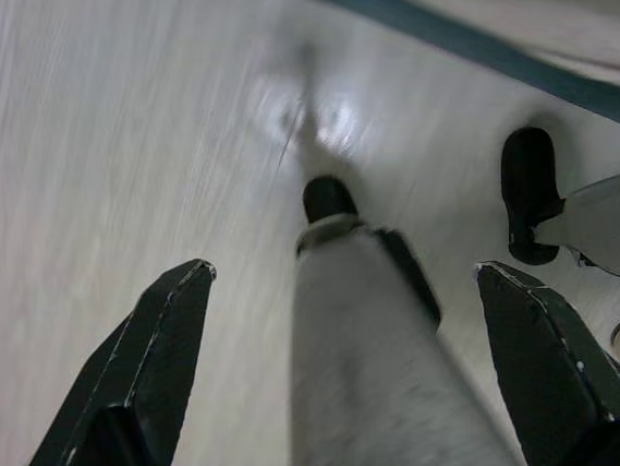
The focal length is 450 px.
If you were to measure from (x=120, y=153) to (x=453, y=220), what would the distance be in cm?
48.2

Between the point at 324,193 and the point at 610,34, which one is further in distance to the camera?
the point at 324,193

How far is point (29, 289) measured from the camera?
0.654 metres

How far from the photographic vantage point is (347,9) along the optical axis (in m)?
0.562

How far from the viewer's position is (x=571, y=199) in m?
0.441

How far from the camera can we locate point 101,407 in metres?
0.065

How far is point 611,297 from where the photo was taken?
0.658m

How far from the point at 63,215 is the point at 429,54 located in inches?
21.69

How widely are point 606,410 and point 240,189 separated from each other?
1.894ft

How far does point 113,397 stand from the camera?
0.066m

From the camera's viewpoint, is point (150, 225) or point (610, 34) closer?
point (610, 34)

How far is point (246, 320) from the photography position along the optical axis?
26.55 inches

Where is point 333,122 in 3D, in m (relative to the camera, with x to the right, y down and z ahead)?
(0.032, -0.149, 0.598)

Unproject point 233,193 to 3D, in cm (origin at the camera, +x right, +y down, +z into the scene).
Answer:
(-10.7, -5.5, 61.9)

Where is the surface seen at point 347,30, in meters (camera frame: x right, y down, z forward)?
(0.048, -0.264, 0.570)

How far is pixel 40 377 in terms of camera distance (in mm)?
699

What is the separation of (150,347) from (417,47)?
587 millimetres

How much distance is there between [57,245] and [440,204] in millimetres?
553

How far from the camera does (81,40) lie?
22.86 inches

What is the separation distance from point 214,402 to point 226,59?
0.518m
